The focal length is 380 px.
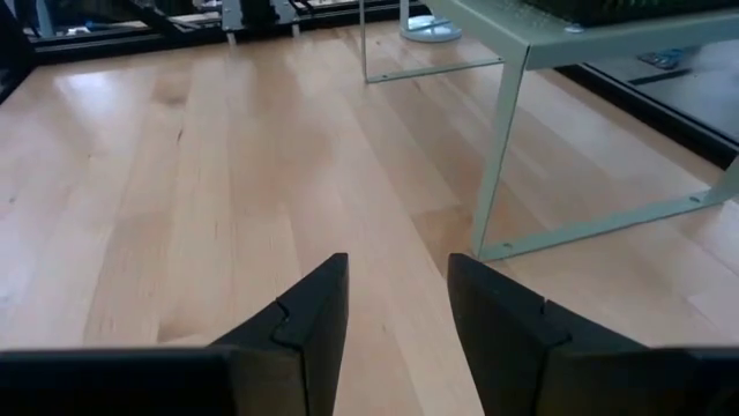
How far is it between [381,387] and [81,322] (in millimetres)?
198

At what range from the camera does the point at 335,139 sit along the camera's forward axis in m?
0.393

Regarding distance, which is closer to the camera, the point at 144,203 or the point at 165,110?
the point at 144,203

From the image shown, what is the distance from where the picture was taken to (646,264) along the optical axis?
26.3 centimetres

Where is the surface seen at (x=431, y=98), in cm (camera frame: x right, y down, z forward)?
(7.6, -13.0, 45.1)

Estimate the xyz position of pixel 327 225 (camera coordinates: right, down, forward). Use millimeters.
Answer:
(-32, 15, 300)

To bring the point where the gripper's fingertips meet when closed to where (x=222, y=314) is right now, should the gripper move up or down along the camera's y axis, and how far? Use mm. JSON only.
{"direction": "down", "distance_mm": 52}

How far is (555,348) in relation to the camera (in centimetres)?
5.8

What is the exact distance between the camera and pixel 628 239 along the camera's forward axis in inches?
10.99

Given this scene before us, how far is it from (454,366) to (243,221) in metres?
0.195

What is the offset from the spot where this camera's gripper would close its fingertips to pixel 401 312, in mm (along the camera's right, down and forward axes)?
(11, 49, 131)

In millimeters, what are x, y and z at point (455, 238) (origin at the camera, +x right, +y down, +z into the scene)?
(67, 24, 285)

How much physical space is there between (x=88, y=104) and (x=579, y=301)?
1.894ft

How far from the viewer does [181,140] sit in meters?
0.400

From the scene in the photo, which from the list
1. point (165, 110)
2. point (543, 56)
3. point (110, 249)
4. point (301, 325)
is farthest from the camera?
point (165, 110)

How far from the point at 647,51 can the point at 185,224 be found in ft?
1.062

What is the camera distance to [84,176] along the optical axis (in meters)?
0.358

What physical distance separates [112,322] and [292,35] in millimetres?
537

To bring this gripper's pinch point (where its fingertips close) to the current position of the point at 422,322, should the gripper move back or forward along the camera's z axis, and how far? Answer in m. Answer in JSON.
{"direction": "forward", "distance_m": 0.125}

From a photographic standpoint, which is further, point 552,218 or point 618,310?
point 552,218

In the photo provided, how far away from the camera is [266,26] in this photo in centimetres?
61.4

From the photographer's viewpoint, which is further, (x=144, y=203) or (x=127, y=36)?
(x=127, y=36)

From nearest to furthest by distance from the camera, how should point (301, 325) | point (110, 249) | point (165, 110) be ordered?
point (301, 325) < point (110, 249) < point (165, 110)

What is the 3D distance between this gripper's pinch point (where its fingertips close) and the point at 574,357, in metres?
0.058

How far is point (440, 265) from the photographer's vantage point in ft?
0.879

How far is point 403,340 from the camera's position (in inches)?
8.91

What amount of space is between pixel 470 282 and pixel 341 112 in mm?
373
